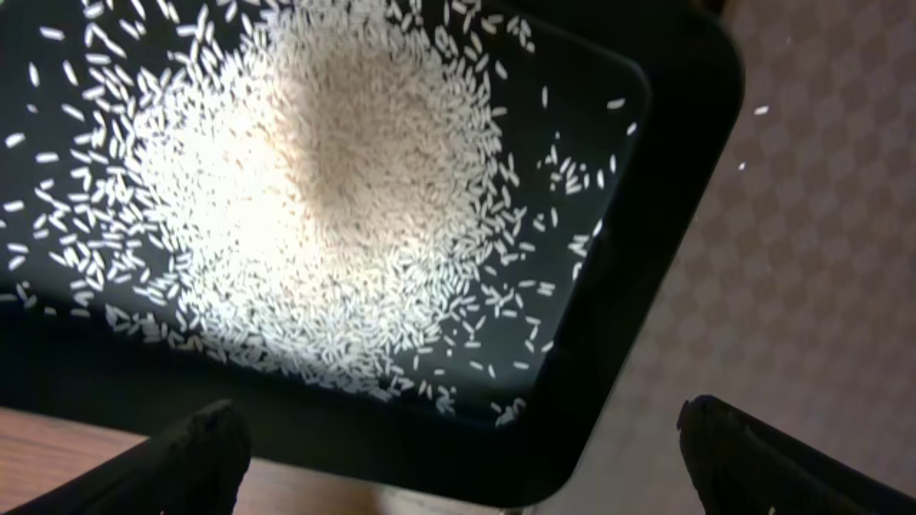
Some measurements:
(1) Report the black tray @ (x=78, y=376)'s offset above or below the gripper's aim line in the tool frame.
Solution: Down by 1.4 inches
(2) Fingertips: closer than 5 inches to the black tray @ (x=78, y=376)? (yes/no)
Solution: No
